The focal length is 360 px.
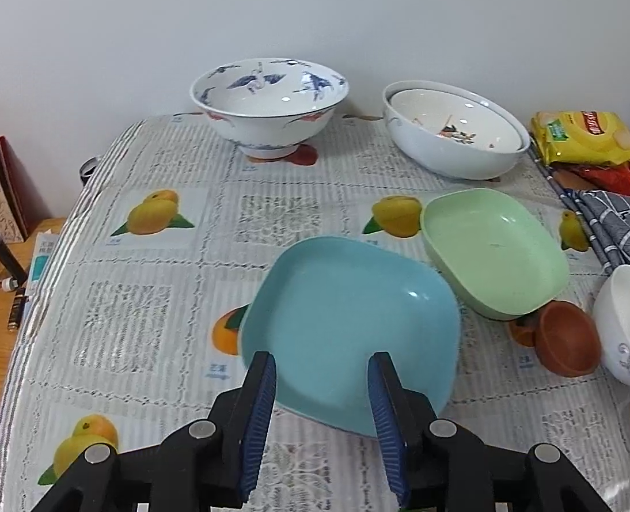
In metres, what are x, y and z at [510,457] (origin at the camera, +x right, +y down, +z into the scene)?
(0.047, 0.048, 0.066)

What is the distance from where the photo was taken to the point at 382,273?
10.94 inches

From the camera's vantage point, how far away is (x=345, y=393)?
0.740 feet

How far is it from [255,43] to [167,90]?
148 millimetres

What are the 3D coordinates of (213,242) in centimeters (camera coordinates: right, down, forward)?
(-9.2, -1.2, 31.4)

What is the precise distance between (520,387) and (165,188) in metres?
0.395

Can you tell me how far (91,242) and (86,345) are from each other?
11.8cm

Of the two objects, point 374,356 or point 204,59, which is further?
point 204,59

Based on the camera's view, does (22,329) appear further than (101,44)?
No

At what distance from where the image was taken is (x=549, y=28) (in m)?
0.385

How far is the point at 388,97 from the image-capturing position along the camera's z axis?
421 mm

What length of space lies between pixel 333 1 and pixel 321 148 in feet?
0.700

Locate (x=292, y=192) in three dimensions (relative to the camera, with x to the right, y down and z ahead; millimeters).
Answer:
(-23, -66, 366)

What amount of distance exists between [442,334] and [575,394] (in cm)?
14.7

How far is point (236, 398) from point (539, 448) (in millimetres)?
80

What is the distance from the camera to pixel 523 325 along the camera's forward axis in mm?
275

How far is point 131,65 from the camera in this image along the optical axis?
1.382 ft

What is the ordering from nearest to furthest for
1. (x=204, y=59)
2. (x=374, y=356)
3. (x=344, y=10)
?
(x=374, y=356)
(x=344, y=10)
(x=204, y=59)

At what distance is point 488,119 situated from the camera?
1.443 feet

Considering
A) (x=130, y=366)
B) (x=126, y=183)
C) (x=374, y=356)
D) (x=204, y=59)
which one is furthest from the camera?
(x=204, y=59)

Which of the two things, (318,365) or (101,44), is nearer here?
(318,365)

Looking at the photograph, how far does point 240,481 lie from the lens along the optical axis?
6.5 cm

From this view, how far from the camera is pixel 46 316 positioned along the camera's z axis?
0.248 metres
